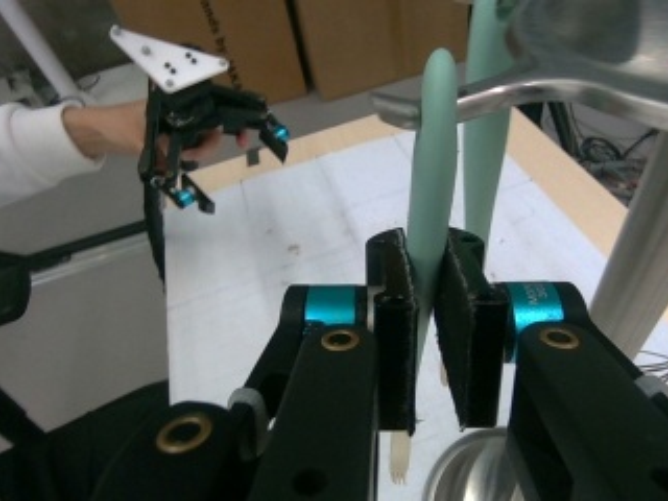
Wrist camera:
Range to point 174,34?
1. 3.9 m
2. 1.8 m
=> 2
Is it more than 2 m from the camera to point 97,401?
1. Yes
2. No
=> 2
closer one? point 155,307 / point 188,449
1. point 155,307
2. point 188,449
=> 2
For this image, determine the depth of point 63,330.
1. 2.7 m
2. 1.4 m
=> 2
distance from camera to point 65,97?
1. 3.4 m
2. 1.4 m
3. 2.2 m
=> 3
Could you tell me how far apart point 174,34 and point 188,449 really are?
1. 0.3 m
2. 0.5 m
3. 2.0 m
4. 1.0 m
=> 3
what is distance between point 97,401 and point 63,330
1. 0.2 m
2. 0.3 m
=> 2
